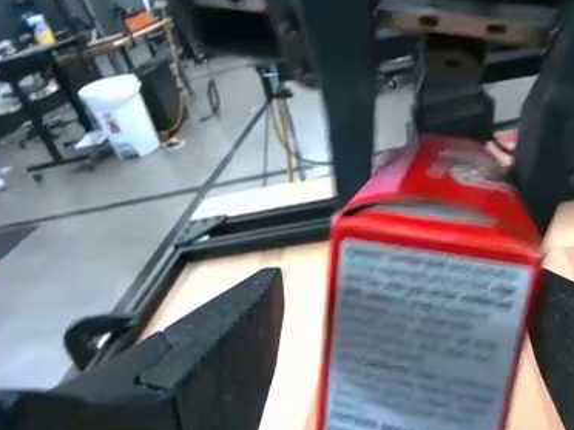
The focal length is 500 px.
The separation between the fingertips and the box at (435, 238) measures 0.018 m.
